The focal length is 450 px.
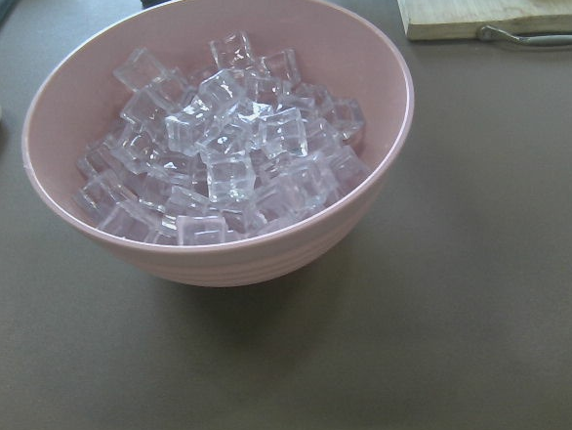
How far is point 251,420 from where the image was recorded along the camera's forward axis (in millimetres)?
245

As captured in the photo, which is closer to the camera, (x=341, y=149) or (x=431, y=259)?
(x=341, y=149)

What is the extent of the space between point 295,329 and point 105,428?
0.385 feet

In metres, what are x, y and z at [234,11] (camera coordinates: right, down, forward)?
(-0.033, -0.130, 0.291)

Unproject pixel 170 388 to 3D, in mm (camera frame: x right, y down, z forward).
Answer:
(-66, 98, 255)

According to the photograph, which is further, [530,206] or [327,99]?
[530,206]

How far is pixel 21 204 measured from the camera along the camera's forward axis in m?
0.328

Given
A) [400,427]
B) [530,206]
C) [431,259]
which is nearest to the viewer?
[400,427]

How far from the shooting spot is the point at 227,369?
0.261 metres

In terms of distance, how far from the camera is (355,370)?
0.852ft

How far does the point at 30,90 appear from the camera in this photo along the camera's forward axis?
0.392 meters

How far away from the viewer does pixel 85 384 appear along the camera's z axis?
0.845 ft

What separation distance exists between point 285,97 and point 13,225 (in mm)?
212

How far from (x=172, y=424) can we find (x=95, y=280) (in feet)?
0.350

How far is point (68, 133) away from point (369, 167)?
17.3 centimetres

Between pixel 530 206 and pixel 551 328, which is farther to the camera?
pixel 530 206

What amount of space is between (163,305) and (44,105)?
134 mm

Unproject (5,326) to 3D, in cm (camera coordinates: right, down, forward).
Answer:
(-17.4, 6.9, 27.8)

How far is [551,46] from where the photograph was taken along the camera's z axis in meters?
0.416

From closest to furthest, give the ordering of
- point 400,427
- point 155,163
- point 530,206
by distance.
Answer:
1. point 400,427
2. point 155,163
3. point 530,206

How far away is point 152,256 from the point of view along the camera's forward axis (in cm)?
18.8

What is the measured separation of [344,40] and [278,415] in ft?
0.718

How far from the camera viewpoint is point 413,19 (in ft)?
1.383
